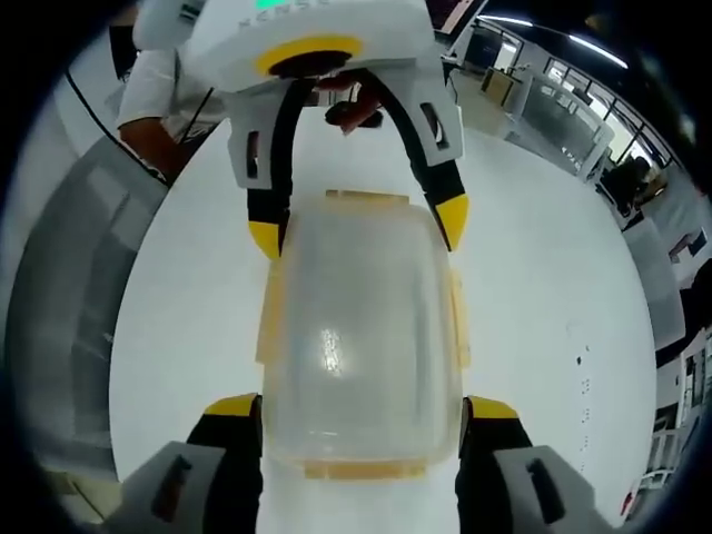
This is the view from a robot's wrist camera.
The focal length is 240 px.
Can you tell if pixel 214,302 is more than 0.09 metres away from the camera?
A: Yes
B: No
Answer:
A
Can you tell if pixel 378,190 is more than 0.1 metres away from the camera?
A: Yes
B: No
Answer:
A
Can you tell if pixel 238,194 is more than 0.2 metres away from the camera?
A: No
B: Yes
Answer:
B
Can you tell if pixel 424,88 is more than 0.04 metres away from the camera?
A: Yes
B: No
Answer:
A
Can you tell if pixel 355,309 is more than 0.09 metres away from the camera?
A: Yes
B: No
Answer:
A
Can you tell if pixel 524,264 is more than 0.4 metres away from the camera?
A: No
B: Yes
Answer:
A
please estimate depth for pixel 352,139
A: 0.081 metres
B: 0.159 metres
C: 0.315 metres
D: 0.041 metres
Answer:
C
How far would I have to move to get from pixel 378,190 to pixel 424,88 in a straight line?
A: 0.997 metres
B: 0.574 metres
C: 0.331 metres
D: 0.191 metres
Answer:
D
